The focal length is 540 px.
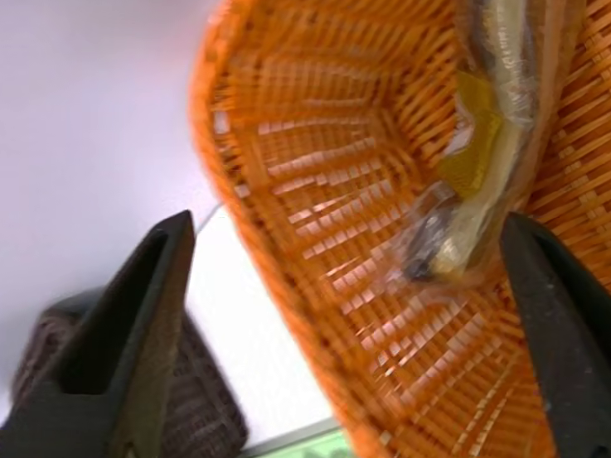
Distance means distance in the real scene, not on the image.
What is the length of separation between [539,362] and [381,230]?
0.12 meters

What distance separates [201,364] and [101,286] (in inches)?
3.89

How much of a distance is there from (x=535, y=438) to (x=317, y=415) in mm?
199

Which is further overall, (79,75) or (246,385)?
(246,385)

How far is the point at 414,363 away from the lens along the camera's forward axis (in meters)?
0.20

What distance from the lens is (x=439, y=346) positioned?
20.8 centimetres

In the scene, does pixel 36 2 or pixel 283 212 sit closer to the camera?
pixel 36 2

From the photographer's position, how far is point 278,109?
0.22m

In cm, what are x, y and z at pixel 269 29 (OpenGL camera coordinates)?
(-1.3, 6.9, -19.0)

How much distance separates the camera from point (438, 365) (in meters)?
0.20

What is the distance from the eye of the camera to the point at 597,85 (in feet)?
0.59

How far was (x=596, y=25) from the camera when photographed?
17.7 cm

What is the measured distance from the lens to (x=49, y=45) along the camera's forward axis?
170 mm

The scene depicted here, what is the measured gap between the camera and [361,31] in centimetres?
20.3

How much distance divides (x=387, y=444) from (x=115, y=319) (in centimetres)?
13.0

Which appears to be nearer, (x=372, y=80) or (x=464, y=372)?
(x=464, y=372)

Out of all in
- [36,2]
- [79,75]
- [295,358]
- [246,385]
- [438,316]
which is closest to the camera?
[36,2]

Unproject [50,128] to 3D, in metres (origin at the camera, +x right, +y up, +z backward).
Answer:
(-0.099, 0.039, -0.209)

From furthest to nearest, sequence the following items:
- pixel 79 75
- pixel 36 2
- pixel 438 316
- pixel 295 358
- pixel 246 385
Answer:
pixel 246 385 → pixel 295 358 → pixel 438 316 → pixel 79 75 → pixel 36 2

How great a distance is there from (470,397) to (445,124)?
0.11m

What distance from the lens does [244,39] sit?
19.0cm

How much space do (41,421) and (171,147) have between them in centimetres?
21.6

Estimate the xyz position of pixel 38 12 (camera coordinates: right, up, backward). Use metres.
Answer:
(-0.077, 0.063, -0.156)
